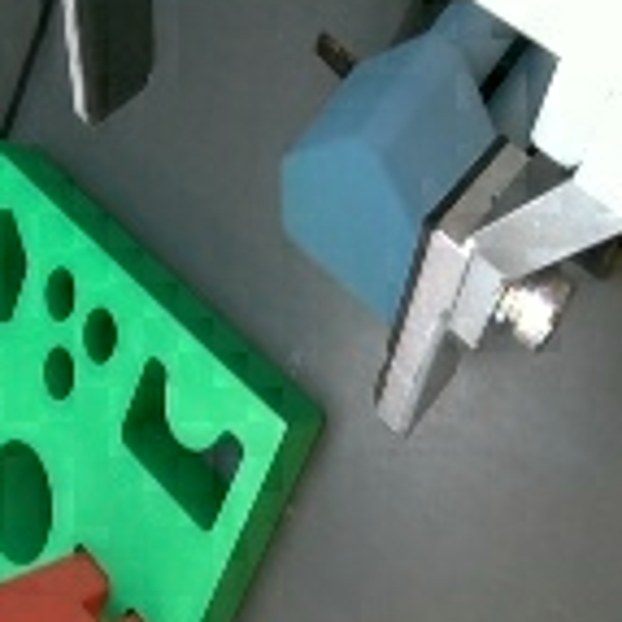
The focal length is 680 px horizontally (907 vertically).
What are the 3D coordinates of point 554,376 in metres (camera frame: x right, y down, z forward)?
(0.103, 0.021, 0.310)

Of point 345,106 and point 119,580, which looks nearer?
point 345,106

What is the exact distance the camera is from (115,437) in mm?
333

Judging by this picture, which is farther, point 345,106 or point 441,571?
point 441,571

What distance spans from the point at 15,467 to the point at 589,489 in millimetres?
304

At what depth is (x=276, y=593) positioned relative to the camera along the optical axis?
0.353m

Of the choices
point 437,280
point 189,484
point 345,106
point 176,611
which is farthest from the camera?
point 189,484

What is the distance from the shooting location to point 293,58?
0.358 m

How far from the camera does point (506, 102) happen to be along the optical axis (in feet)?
0.975

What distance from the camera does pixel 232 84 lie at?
1.215 feet

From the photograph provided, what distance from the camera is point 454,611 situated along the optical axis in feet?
1.055

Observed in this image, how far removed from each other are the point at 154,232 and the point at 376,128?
0.698 feet

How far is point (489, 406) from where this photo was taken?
0.319 metres

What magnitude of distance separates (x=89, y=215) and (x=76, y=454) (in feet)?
0.332

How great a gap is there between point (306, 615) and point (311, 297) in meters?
0.122

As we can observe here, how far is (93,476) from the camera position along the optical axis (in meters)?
0.338

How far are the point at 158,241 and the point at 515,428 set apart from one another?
20.1 cm

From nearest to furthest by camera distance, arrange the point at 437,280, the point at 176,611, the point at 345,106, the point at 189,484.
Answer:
the point at 437,280, the point at 345,106, the point at 176,611, the point at 189,484

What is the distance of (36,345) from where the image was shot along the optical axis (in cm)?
35.3

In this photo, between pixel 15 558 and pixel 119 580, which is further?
pixel 15 558

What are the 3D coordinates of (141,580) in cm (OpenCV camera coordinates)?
(-8.4, 10.1, 32.6)

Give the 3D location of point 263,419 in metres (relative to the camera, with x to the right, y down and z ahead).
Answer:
(-0.022, 0.037, 0.304)

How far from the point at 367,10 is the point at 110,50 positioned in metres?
0.209
